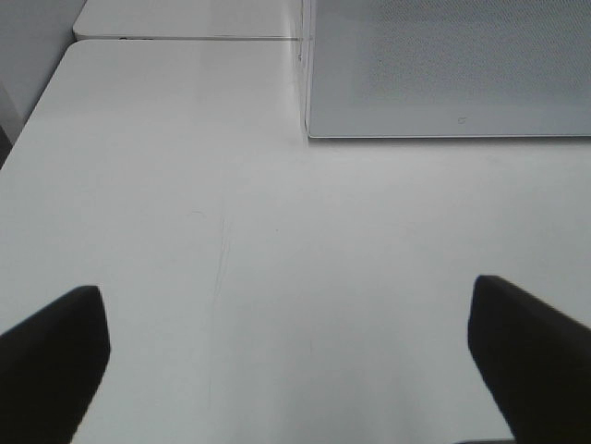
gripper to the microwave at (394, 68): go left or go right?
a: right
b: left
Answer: a
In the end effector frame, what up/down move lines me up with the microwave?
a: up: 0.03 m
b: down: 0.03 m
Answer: a
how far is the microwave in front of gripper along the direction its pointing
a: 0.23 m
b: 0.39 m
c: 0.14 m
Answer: b
